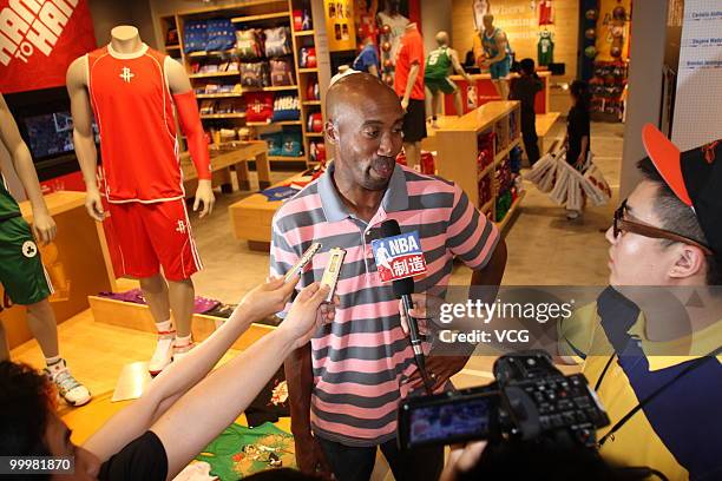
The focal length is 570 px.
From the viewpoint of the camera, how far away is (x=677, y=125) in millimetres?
3420

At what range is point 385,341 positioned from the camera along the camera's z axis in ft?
5.00

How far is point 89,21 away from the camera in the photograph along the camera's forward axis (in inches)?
213

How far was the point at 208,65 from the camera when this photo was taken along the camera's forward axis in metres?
8.98

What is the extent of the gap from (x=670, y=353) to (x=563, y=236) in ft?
14.9

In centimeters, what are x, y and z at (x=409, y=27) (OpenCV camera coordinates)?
(55, -238, 643)

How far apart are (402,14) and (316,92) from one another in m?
3.30

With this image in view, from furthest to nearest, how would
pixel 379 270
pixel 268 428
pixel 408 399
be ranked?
1. pixel 268 428
2. pixel 379 270
3. pixel 408 399

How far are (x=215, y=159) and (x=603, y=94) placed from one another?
806 centimetres

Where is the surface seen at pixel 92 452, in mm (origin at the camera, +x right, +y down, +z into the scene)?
(-558, 440, 1194)

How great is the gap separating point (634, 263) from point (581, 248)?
417cm

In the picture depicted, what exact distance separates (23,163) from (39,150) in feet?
8.68

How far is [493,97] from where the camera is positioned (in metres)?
9.71

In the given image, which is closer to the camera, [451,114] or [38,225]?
[38,225]

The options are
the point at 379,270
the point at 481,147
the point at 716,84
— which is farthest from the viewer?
the point at 481,147

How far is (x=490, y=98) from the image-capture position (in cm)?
975

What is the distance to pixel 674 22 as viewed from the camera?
354 centimetres

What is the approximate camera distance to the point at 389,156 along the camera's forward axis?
158 centimetres

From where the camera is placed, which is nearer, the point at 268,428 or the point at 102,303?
the point at 268,428

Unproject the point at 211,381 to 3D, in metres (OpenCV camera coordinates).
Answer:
(-0.29, 0.27, 1.11)

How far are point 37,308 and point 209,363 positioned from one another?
6.58 ft

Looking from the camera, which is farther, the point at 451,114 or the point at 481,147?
the point at 451,114

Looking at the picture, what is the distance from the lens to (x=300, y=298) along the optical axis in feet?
3.94
